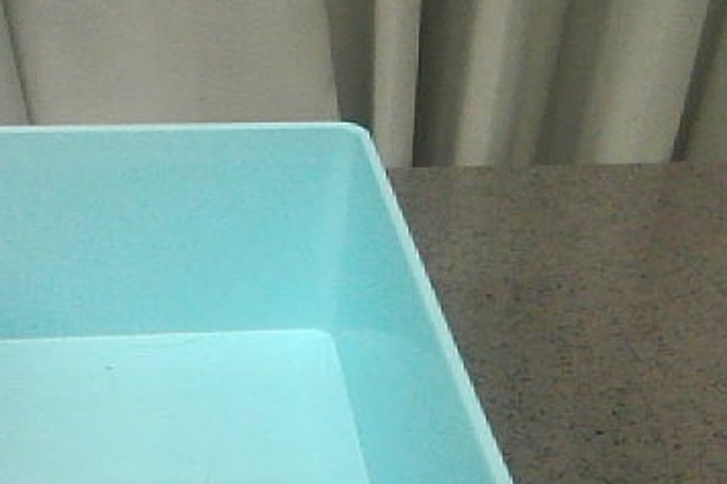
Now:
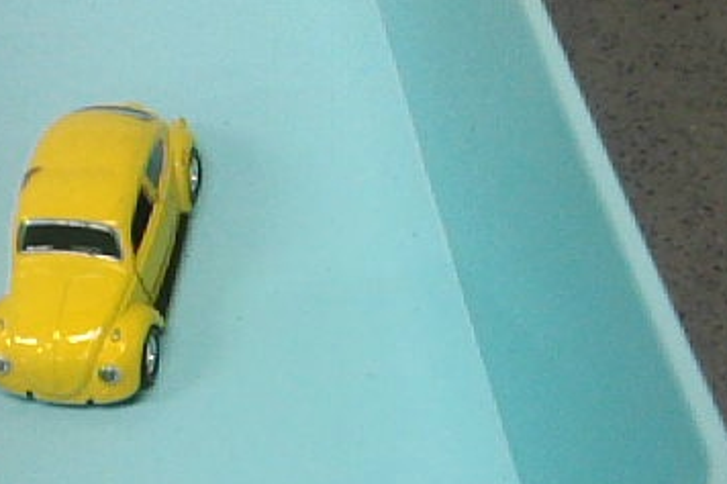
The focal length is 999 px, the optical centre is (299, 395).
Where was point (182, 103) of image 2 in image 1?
[171, 465]
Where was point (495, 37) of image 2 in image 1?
[436, 421]
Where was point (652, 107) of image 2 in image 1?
out of view
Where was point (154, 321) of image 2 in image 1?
out of view
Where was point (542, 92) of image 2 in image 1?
[469, 459]
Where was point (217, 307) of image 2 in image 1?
out of view
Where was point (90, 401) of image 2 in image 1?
out of view
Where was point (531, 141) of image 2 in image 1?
out of view
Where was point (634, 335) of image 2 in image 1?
out of view
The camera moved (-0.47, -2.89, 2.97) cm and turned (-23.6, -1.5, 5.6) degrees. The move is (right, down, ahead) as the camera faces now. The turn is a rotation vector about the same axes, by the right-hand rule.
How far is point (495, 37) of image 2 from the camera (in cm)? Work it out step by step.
Match in image 1: (436, 421)
Lens distortion: small
With the camera's turn undone = (436, 421) rotated by (23.6, 1.5, -5.6) degrees = (456, -28)
Disparity in y = -28 − 37 = -65 px
Pixels from centre = -28 − 395 = -423 px
Depth = (focal length × move down − pixels from centre × move ahead) / disparity = (999 × (-2.89) − (-423) × 2.97) / (-65) = (-2887.11 − (-1256.31)) / (-65) = -1630.8 / (-65) = 25.1 cm
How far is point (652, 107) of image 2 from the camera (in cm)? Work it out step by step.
Match in image 1: out of view, so can't triangulate
Estimated depth ≈ 33.8 cm
